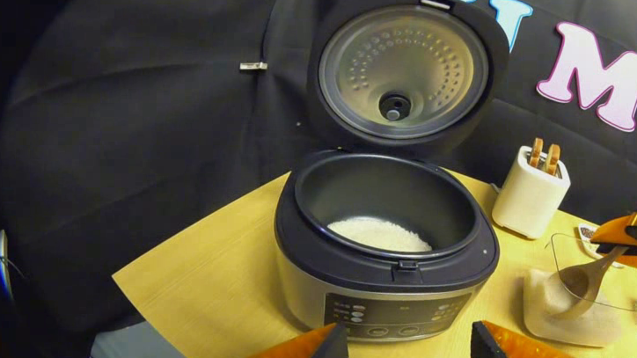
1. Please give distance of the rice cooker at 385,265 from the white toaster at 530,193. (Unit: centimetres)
Roughly 41.4 cm
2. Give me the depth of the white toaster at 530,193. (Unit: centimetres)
Roughly 42.1 cm
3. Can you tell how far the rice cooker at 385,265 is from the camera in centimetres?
Roughly 19.9 cm
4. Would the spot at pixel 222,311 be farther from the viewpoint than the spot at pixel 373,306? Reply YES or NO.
YES
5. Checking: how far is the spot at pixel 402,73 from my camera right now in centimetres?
Roughly 30.6 cm
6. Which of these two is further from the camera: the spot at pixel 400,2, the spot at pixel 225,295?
The spot at pixel 225,295
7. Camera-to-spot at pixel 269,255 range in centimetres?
Roughly 39.3 cm
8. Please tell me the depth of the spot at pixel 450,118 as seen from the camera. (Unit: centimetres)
Roughly 33.0 cm
